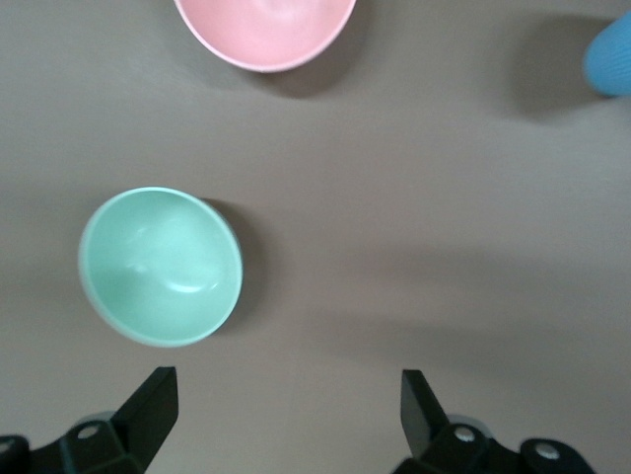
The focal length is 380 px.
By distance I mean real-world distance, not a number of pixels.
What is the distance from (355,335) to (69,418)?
32.7 cm

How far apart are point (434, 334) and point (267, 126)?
0.25 meters

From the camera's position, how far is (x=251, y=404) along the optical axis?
15.44 inches

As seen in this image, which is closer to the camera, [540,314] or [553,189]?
[553,189]

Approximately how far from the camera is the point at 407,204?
13.42 inches

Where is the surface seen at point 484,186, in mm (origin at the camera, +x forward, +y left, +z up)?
(333, -146, 46)

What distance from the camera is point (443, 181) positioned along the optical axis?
33.5 centimetres

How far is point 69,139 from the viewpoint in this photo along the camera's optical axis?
35.2 centimetres

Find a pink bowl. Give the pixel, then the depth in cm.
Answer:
(264,31), 31.2 cm

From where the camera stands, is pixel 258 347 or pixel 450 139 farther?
pixel 258 347

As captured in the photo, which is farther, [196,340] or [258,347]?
[258,347]

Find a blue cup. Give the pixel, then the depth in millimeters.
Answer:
[611,54], 273 millimeters

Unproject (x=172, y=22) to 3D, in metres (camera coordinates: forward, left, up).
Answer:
(0.326, 0.126, 0.186)

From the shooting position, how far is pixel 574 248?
1.107ft

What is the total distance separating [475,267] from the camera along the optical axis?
13.67 inches

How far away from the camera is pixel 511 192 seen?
332mm

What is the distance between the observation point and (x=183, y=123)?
1.122ft

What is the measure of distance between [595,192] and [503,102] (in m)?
0.11

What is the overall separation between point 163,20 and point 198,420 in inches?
15.25
